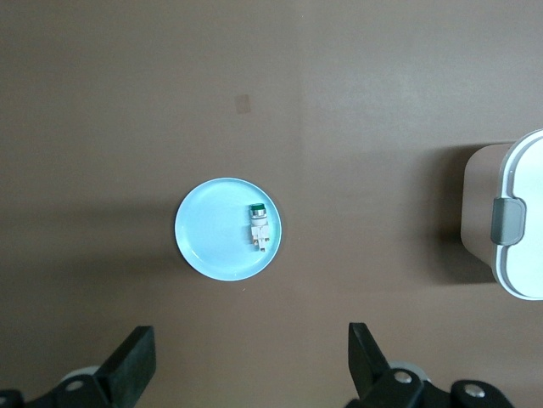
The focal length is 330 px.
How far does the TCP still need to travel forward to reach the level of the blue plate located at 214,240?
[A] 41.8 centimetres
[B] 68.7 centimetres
A
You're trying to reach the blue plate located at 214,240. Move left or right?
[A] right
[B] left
B
